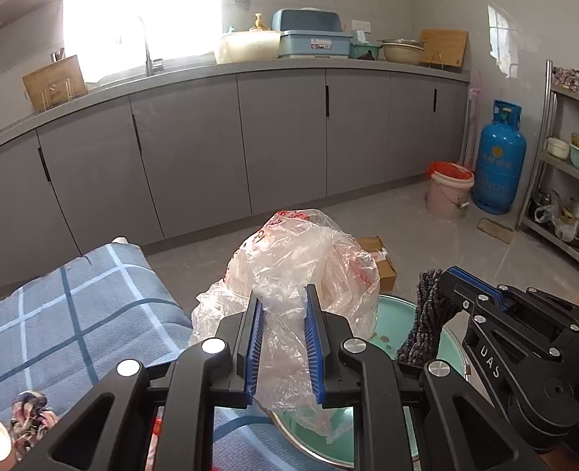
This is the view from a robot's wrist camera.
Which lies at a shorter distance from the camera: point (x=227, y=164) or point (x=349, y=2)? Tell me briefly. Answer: Checking point (x=227, y=164) against point (x=349, y=2), the one with less depth is point (x=227, y=164).
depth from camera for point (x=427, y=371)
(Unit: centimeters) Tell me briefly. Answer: Point (x=427, y=371) is at a depth of 6.3 cm.
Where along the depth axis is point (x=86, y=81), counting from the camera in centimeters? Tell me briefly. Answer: The depth of point (x=86, y=81) is 103.5 cm.
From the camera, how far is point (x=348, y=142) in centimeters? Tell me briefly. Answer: In this image, the depth of point (x=348, y=142) is roughly 131.5 cm.
